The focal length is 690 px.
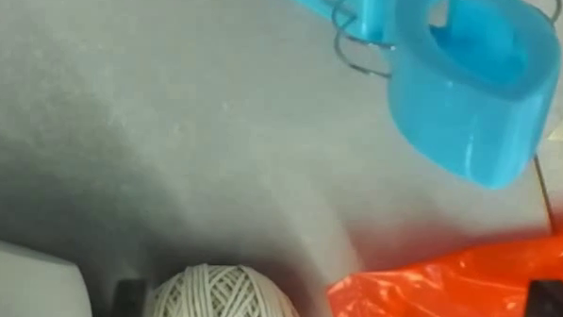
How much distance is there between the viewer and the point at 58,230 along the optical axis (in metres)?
0.32

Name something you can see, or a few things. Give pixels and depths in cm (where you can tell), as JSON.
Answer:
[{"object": "blue peg", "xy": [411, 39]}, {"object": "grey mat", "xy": [17, 41], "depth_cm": 26.3}]

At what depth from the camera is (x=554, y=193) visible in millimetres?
301

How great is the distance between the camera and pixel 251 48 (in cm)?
26.2

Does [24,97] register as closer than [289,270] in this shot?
Yes

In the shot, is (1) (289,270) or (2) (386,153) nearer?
(2) (386,153)

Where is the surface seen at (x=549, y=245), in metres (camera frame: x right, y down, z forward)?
(0.112, 0.038, 0.307)

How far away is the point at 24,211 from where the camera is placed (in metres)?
0.32

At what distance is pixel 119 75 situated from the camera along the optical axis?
10.65 inches

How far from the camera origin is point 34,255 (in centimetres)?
27.3

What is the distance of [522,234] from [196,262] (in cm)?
14.7

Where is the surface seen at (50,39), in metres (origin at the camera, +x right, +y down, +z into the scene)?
(-0.089, -0.046, 0.262)

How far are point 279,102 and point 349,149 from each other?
1.42 inches

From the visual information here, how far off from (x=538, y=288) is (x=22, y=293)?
0.18 m

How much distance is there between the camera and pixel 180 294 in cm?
29.9

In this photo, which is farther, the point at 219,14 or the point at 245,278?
the point at 245,278

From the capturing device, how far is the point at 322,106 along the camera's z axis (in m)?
0.28

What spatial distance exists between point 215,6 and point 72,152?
0.310 ft
